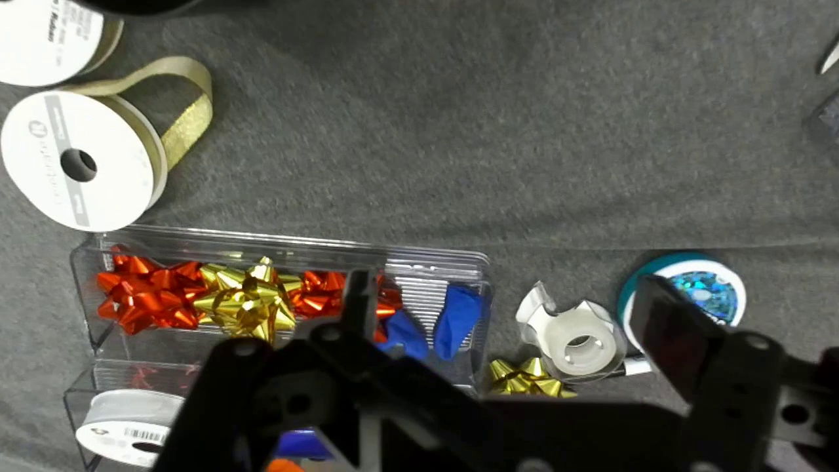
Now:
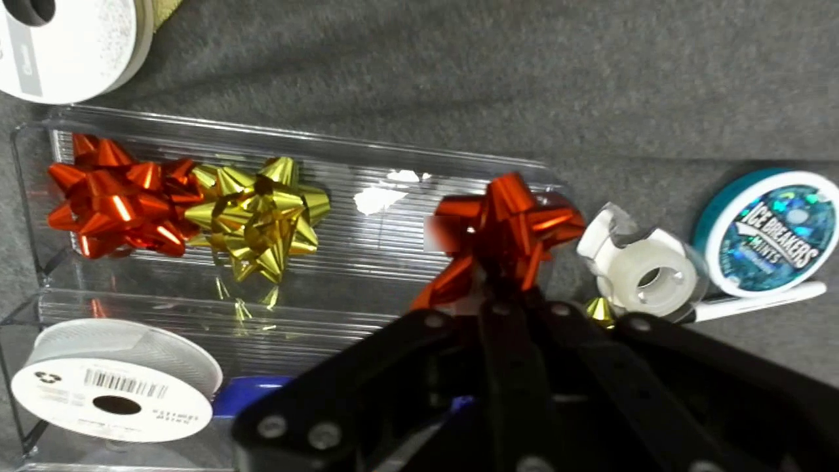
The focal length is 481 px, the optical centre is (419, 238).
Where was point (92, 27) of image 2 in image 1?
[122, 181]
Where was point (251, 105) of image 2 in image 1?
[242, 219]
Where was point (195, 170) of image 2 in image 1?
[202, 269]
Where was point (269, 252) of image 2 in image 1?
[259, 327]
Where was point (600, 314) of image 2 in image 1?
[537, 371]
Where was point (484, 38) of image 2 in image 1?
[419, 165]
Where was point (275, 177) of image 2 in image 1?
[259, 276]
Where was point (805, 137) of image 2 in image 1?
[707, 229]
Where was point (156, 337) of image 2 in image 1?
[174, 402]
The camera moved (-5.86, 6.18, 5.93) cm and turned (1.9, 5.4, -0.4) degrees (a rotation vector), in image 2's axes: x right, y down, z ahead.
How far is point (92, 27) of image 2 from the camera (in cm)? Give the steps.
In image 1: (122, 181)
Lens distortion: small
Without the rotation = (122, 181) rotated by (-1.9, -5.4, 0.4) degrees = (57, 192)
Disparity in y = 192 - 27 = 165 px
Pixels from centre = 192 - 238 = -46 px
Depth = (focal length * move down - pixels from centre * move ahead) / disparity = (481 * 6.18 - (-46) * 5.93) / 165 = (2972.58 - (-272.78)) / 165 = 3245.36 / 165 = 19.7 cm
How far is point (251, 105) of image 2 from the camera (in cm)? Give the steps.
In image 1: (242, 219)
Lens distortion: small
Without the rotation = (242, 219) rotated by (-1.9, -5.4, 0.4) degrees = (189, 233)
Disparity in y = 233 - 105 = 128 px
Pixels from centre = 233 - 238 = -5 px
Depth = (focal length * move down - pixels from centre * move ahead) / disparity = (481 * 6.18 - (-5) * 5.93) / 128 = (2972.58 - (-29.65)) / 128 = 3002.23 / 128 = 23.5 cm
